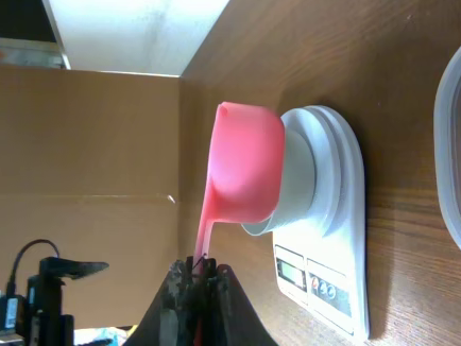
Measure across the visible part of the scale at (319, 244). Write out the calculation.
Physical span: about 21.8 cm
Edge pixels: (315, 106), (322, 320)
Span in pixels = sqrt((322 - 315)^2 + (320 - 106)^2) = 214 px
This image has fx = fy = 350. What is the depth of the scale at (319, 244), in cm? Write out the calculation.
Distance from the camera = focal length * physical span / span in pixels = 350 * 21.8 / 214 = 35.7 cm
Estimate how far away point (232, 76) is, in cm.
67.8
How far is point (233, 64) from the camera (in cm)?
68.0
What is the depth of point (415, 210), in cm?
26.3
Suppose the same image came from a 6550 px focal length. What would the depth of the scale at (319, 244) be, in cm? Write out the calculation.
Distance from the camera = focal length * physical span / span in pixels = 6550 * 21.8 / 214 = 667.2 cm
